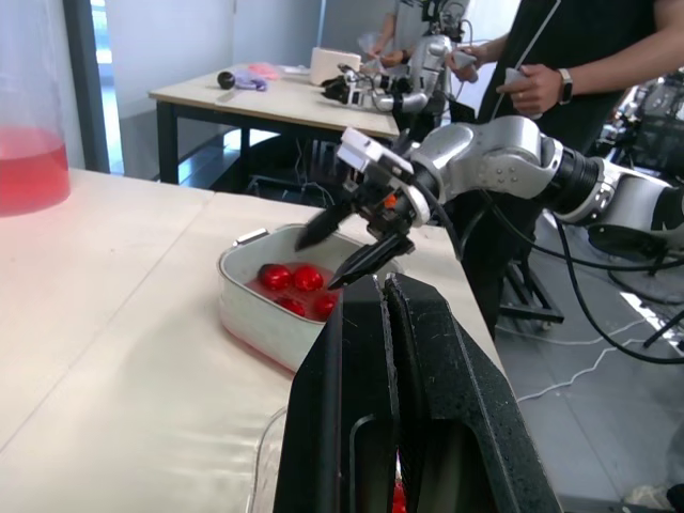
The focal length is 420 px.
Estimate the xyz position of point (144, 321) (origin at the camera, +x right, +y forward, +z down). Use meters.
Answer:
(-0.188, 0.397, 0.060)

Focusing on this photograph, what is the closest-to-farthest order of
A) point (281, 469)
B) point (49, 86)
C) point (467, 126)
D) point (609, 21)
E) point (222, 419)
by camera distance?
point (281, 469) → point (222, 419) → point (467, 126) → point (49, 86) → point (609, 21)

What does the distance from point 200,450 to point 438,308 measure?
0.906 ft

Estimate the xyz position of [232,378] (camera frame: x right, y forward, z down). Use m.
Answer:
(-0.092, 0.351, 0.101)

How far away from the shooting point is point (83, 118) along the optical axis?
105.5 centimetres

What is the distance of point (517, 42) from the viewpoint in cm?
92.2

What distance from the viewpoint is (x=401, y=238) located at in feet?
1.150

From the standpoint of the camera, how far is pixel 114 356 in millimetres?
356

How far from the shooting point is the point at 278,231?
0.433 meters

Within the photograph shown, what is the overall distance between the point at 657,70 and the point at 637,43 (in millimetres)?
69

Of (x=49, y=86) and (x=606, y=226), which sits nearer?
(x=606, y=226)

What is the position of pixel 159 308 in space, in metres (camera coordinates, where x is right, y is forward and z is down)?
(-0.181, 0.416, 0.050)

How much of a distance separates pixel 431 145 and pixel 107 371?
1.095 feet

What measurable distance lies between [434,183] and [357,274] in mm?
103

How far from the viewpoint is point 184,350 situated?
1.220 feet

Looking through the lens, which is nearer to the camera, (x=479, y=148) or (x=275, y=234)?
(x=479, y=148)

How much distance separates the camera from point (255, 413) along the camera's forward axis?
32.5 cm

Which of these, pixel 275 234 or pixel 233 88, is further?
pixel 233 88

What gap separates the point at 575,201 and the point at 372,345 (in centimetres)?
36.4

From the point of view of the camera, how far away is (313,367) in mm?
68

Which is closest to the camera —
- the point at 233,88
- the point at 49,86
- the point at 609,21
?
the point at 49,86

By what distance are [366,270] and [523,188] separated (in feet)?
0.506

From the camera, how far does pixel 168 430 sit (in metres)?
0.303
